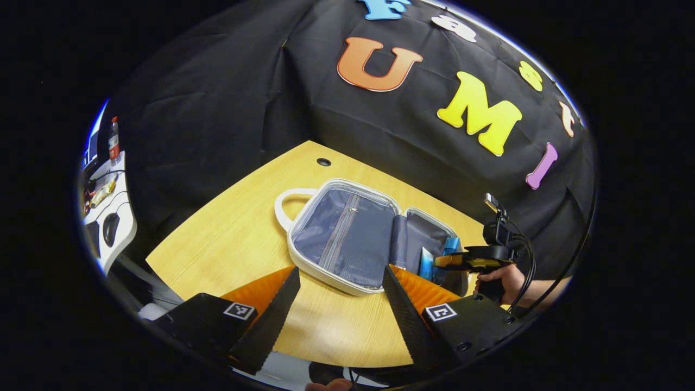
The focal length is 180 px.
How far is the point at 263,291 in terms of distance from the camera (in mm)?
91

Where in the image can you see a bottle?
[113, 138]

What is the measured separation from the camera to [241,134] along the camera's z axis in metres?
0.563

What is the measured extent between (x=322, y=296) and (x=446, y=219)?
548mm

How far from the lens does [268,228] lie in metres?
0.312

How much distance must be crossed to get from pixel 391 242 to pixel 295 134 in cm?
61.7

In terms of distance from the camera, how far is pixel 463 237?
529mm

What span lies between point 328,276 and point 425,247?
290 millimetres

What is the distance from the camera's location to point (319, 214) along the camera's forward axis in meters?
0.326

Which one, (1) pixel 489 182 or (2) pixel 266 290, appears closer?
(2) pixel 266 290

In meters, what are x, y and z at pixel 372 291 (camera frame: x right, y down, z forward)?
(0.041, 0.169, 0.232)

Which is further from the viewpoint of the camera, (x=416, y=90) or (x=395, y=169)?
(x=395, y=169)

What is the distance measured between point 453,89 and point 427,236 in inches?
22.79

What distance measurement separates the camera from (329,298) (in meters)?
0.248

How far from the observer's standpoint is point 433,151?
0.573 meters

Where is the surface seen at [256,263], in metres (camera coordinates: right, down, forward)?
(-0.157, 0.131, 0.248)

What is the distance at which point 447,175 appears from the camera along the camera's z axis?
0.610 meters

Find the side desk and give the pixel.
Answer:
(117, 217)
